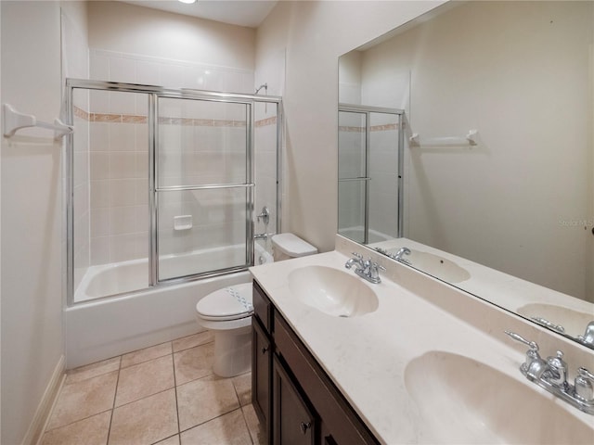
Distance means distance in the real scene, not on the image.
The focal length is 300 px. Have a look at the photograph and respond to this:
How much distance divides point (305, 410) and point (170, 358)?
61.6 inches

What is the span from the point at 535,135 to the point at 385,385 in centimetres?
83

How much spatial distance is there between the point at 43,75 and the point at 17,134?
53 cm

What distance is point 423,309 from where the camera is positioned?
3.71ft

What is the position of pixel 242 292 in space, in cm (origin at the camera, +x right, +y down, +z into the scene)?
(-37, 48, 206)

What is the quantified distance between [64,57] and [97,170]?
983 mm

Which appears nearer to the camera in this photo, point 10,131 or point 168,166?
point 10,131

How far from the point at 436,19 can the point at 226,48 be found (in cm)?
241

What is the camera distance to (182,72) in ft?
9.44

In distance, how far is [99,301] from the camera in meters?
2.09

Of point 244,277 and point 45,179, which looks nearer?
point 45,179

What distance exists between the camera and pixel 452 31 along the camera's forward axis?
1122 millimetres

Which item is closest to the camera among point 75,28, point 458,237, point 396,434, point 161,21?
point 396,434

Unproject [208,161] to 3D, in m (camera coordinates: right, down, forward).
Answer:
(-0.84, -0.57, 2.84)

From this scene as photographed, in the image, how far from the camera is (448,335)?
0.95 metres

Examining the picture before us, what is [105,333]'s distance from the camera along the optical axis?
6.87ft

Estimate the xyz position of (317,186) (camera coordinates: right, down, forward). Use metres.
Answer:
(0.14, -0.25, 2.08)

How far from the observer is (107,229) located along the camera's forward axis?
273 cm

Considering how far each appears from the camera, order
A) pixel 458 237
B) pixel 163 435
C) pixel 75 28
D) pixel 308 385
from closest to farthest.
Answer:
pixel 308 385
pixel 458 237
pixel 163 435
pixel 75 28

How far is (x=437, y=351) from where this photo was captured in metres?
0.87

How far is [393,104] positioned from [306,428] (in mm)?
1359

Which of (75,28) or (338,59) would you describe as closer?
(338,59)

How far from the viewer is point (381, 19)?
143cm
